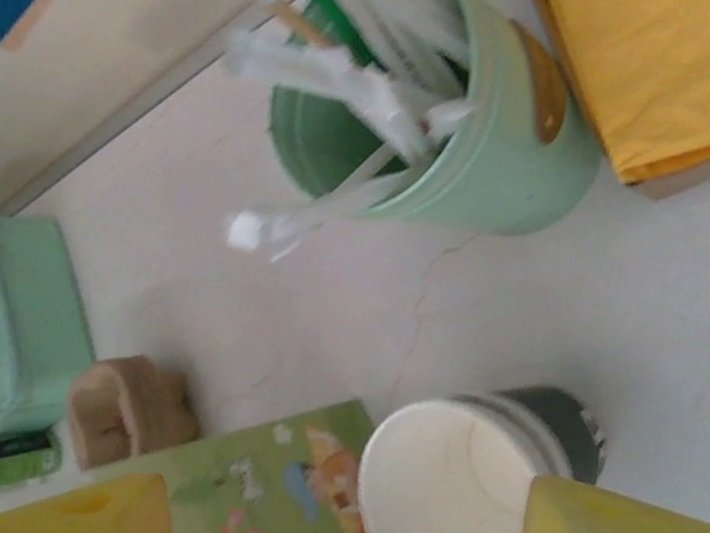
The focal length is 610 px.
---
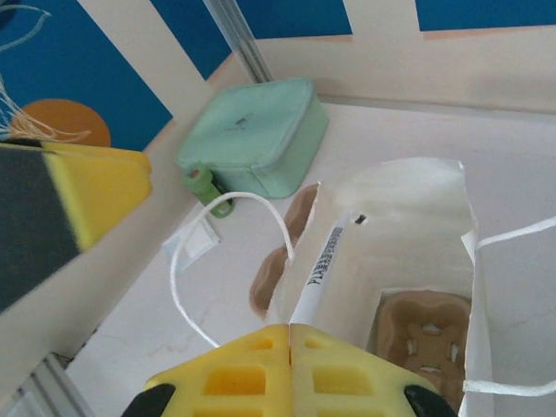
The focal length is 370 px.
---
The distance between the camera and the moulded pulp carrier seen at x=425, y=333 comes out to 44 cm.
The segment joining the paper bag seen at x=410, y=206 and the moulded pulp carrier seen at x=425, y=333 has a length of 21 cm.
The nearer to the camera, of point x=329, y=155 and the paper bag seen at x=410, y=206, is the paper bag seen at x=410, y=206.
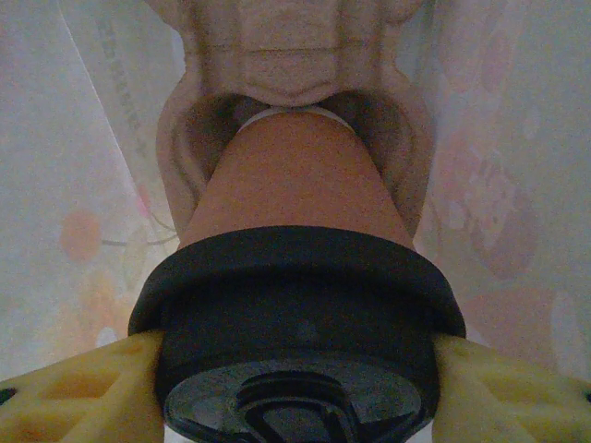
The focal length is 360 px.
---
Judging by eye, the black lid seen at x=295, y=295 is 7 cm from the camera.
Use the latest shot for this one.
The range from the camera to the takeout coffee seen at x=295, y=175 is 10 cm.
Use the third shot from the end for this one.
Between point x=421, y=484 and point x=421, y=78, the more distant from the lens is point x=421, y=484.
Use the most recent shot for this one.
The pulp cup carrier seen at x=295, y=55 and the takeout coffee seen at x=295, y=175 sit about 6 cm from each other.
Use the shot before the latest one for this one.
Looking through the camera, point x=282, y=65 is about 84 cm away.
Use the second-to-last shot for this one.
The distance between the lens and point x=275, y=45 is 80 cm.
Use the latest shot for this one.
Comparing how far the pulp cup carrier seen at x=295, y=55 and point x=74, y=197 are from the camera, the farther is point x=74, y=197.
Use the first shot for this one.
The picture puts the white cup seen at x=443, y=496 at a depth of 31 cm.
